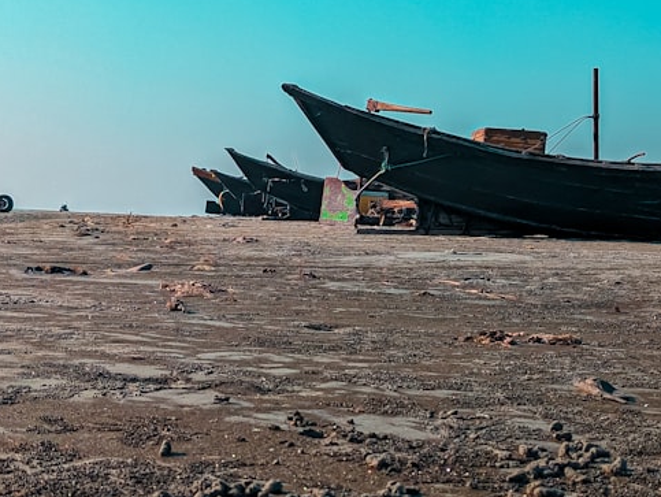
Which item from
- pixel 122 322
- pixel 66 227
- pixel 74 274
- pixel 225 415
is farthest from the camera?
pixel 66 227

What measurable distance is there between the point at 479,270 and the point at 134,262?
392cm

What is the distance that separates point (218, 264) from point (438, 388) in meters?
6.04

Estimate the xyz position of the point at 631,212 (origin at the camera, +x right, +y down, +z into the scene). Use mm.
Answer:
(6627, -780, 18812)

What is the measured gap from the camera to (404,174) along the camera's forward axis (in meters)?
19.9

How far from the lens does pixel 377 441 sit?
3.22 meters

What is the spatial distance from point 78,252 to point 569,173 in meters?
11.5

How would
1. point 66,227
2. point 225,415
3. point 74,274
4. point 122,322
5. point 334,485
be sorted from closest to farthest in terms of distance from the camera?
point 334,485 → point 225,415 → point 122,322 → point 74,274 → point 66,227

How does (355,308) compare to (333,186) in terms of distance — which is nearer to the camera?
(355,308)

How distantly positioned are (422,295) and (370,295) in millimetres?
440

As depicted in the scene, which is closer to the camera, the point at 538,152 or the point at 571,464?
the point at 571,464

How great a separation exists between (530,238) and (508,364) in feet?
47.6

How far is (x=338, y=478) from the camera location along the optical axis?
2.83 meters

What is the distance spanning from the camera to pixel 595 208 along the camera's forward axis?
749 inches

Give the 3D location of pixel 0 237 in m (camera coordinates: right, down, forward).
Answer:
(-5.27, -0.15, 14.43)

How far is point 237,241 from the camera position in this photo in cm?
1410

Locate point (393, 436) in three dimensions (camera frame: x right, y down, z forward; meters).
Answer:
(0.24, 0.72, 3.29)

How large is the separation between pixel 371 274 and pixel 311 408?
17.7ft

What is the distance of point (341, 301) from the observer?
22.7ft

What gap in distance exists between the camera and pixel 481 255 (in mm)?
12052

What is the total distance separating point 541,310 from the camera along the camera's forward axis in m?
6.61

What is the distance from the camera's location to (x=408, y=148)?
65.2 ft
